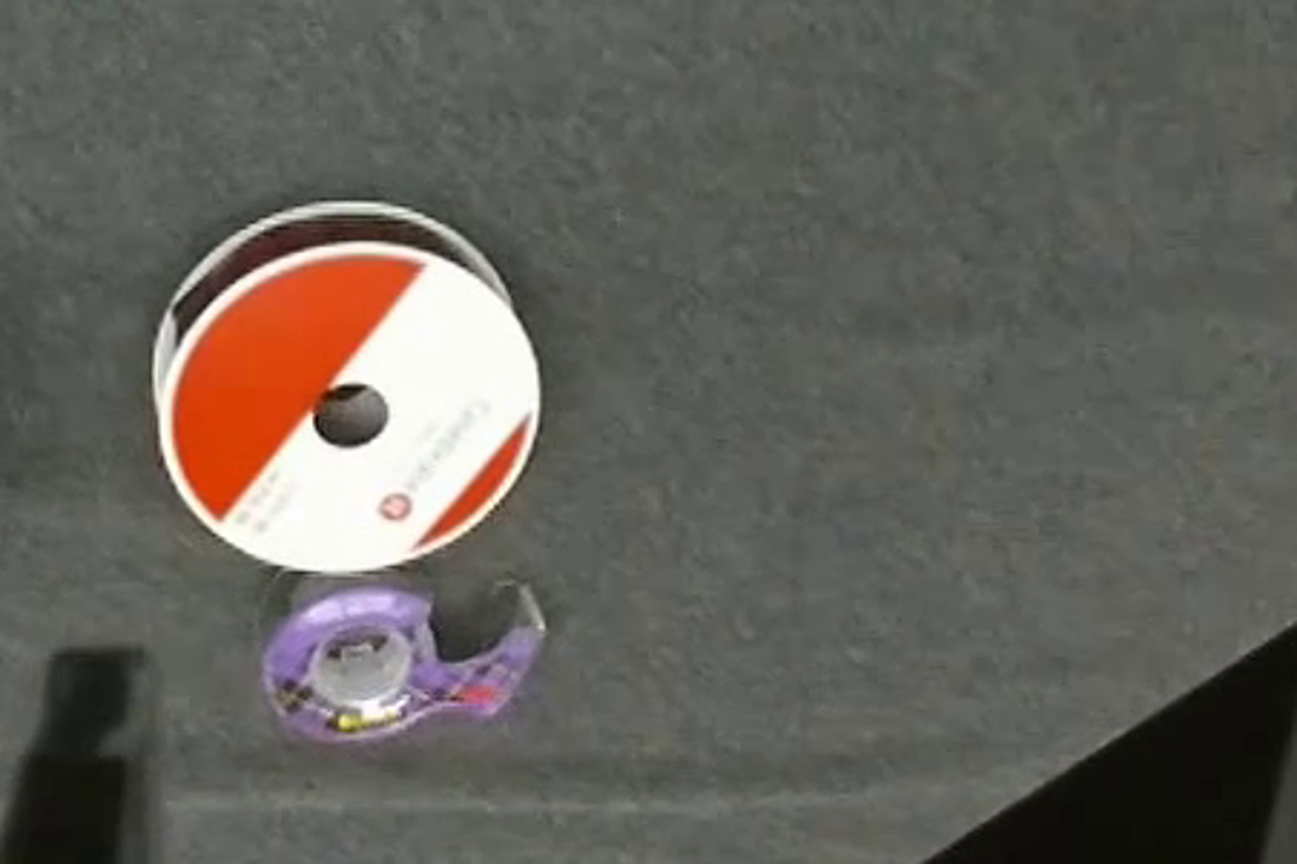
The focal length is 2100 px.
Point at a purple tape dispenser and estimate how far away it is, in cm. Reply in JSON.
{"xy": [383, 655], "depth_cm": 59.5}
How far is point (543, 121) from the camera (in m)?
0.536
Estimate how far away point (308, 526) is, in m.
0.565
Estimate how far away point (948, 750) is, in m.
0.673
